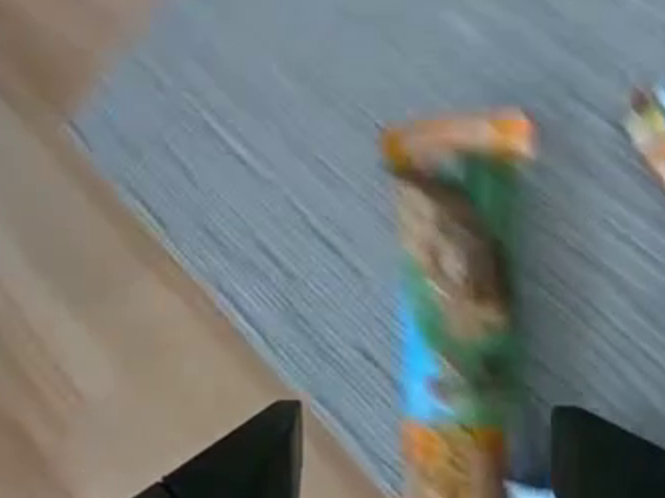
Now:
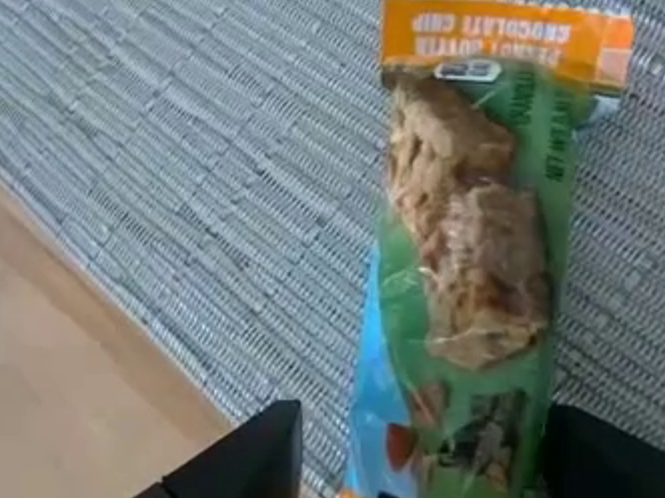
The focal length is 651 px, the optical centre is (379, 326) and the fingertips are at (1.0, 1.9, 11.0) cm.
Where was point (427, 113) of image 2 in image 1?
[418, 194]
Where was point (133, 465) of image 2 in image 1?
[228, 405]
